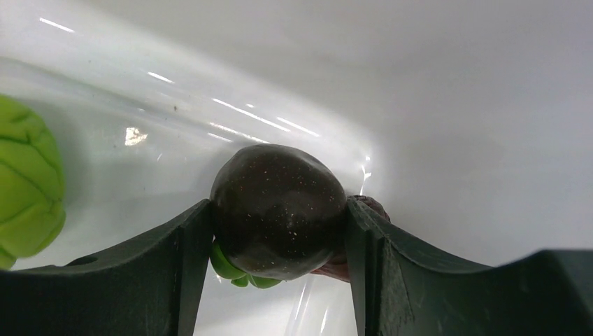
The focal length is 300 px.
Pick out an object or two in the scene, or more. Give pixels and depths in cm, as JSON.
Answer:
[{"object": "dark fruit", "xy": [276, 211], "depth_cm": 11.9}]

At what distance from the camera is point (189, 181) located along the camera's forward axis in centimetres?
16.0

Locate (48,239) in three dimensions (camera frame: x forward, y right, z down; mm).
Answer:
(114, -94, 26)

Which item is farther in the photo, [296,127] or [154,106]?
[296,127]

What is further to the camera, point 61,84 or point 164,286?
point 61,84

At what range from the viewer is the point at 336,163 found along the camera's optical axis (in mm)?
191

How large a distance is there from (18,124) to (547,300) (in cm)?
14.1

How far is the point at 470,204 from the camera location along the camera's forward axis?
0.479 feet

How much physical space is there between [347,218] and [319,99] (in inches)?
2.72

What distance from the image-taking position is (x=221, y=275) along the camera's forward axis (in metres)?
0.141

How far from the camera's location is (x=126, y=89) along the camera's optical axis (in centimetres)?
14.5

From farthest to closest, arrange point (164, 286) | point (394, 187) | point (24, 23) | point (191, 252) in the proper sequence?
point (394, 187)
point (24, 23)
point (191, 252)
point (164, 286)

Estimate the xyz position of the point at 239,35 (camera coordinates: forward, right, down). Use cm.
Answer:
(13.6, -2.6, -6.1)

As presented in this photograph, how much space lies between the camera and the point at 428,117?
0.142 metres

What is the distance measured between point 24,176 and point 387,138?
165 mm

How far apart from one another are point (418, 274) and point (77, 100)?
157 mm

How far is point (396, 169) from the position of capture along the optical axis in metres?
0.189

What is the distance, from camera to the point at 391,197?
19.4cm
